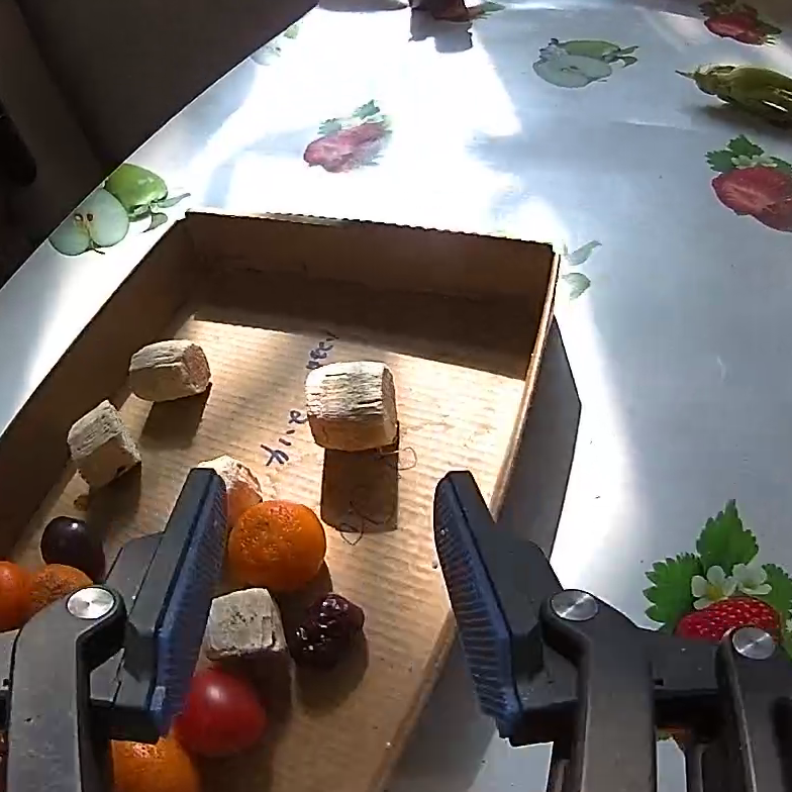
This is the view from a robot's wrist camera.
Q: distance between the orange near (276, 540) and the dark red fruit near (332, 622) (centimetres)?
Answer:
Roughly 3.3 cm.
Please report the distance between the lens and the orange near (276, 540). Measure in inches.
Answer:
It's 7.7 in away.
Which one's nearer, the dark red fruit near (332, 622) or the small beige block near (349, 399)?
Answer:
The dark red fruit is nearer the lens.
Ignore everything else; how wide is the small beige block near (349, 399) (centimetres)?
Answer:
It's about 3.1 cm across.
